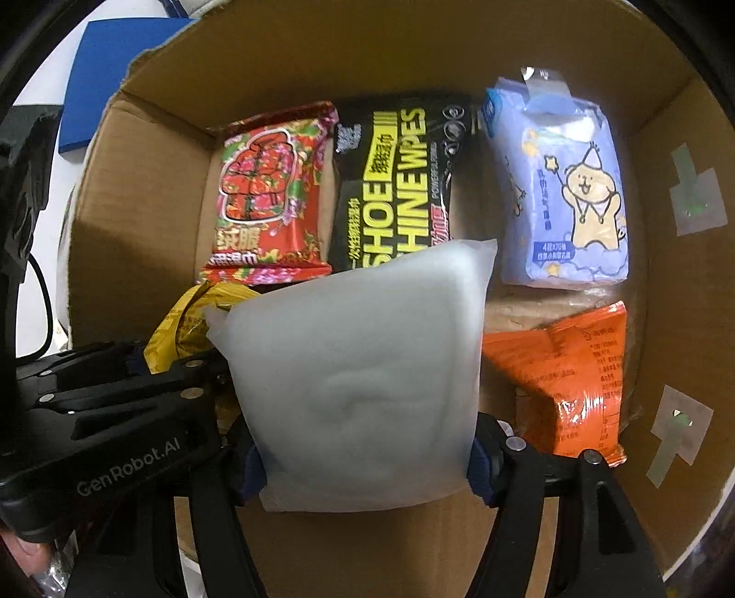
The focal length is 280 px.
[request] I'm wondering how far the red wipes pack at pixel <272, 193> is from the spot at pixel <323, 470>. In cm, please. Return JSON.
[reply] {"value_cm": 12.4}
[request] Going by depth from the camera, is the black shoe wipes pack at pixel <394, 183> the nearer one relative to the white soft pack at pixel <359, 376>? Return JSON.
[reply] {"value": false}
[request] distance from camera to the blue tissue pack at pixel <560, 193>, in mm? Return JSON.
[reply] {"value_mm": 84}
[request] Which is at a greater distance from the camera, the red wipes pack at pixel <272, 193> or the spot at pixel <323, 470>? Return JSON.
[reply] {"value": "red wipes pack at pixel <272, 193>"}
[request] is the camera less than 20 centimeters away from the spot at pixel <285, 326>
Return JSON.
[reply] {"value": true}
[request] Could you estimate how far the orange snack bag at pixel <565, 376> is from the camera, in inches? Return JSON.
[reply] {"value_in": 3.6}
